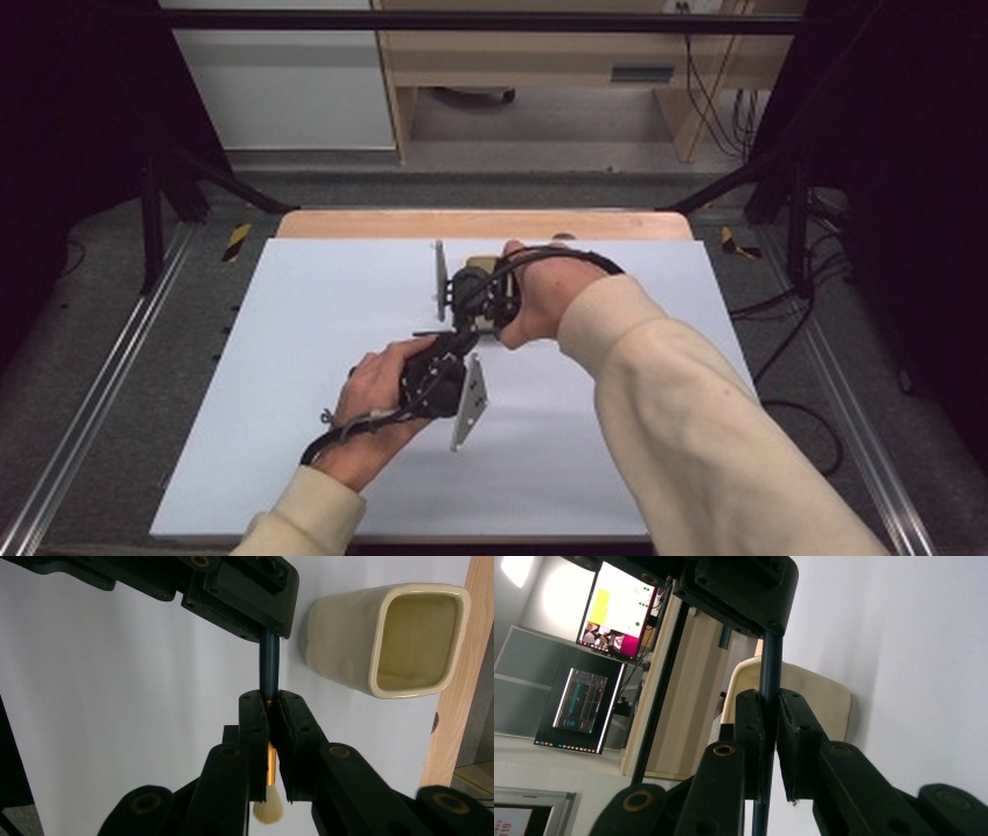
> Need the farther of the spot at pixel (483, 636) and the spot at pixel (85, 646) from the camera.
spot at pixel (483, 636)
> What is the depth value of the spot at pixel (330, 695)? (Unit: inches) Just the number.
12.0
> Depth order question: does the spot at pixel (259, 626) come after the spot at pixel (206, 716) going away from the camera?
no
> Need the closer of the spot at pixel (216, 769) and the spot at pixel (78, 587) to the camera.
spot at pixel (216, 769)
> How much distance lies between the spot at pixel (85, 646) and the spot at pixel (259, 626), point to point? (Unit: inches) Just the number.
7.9
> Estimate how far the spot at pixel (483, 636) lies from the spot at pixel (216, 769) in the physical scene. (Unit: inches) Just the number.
18.9
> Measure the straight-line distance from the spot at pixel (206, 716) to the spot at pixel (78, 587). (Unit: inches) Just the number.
6.4
